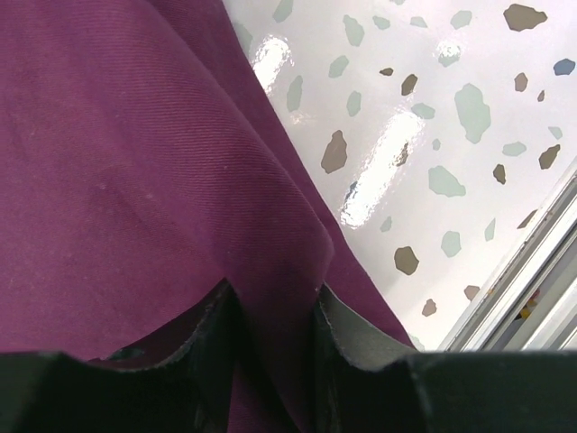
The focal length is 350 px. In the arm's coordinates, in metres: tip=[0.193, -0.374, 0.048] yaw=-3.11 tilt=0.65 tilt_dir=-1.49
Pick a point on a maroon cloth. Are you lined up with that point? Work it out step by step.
Maroon cloth: pixel (155, 180)
Where the gripper would land if lowered vertically: (274, 277)
Offset right in the picture ≈ -0.047 m
Offset up in the picture ≈ 0.040 m
Picture right, in the arm's axes = (cos(yaw), sin(yaw)) = (cos(-3.11), sin(-3.11)) = (-1.000, -0.032)
Picture up, in the arm's axes = (-sin(yaw), cos(yaw)) = (0.032, -1.000)
Move = offset right × picture right + offset up × picture up = -0.047 × (-1.000, -0.032) + 0.040 × (0.032, -1.000) = (0.048, -0.038) m
Target = tip + move = (0.193, -0.374) + (0.048, -0.038) = (0.241, -0.412) m
Distance to move = √(0.048² + (-0.038)²) = 0.061 m
Lined up (within 0.02 m)? 0.061 ≥ 0.02, so no
